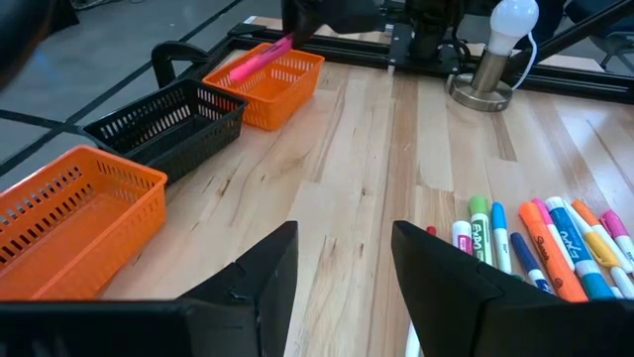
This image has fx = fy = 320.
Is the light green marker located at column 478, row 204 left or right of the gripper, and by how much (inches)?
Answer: Right 6.3 inches
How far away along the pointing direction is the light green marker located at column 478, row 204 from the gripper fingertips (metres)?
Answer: ~0.216 metres
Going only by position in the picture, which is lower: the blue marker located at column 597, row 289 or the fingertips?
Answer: The blue marker located at column 597, row 289
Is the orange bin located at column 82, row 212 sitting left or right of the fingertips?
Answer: Left
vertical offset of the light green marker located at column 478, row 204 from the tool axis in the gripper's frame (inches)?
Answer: Down 3.3 inches
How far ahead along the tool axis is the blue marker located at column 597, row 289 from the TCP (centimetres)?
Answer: ~13.2 centimetres
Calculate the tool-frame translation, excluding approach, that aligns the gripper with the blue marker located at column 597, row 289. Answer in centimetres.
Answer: Right 23.2 centimetres, down 12.7 centimetres
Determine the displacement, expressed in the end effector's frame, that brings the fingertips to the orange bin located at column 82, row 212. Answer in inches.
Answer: Left 10.0 inches, down 3.4 inches, forward 7.8 inches
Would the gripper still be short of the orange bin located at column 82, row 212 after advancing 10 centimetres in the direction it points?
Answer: Yes
